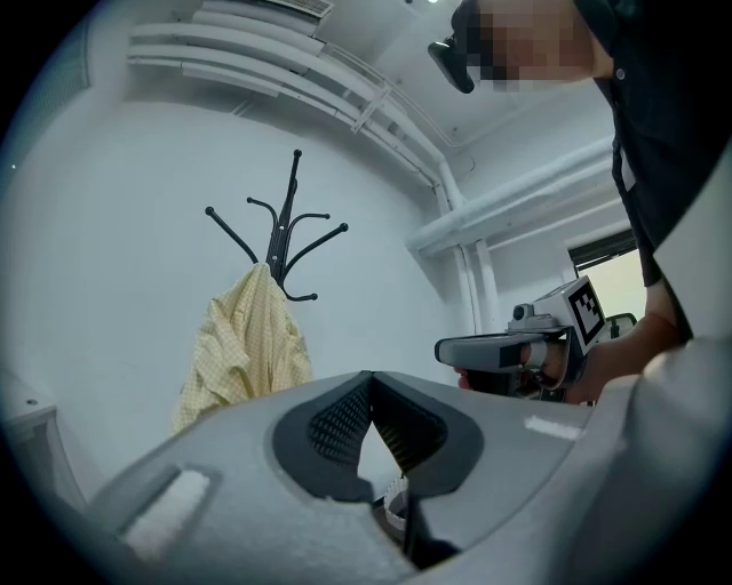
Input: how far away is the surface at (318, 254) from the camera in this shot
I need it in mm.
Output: Approx. 941 mm
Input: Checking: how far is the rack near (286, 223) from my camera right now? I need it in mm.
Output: Approx. 460 mm
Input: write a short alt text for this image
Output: wide-angle gripper view of a coat stand with a yellow garment and a person holding a device nearby.
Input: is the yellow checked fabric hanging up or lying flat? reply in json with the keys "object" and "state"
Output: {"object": "yellow checked fabric", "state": "hanging up"}
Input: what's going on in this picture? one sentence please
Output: a fisheye view from a gripper in a white room shows a yellow checked garment on a black coat stand, with a person in a dark shirt at the right holding a handheld gripper device.
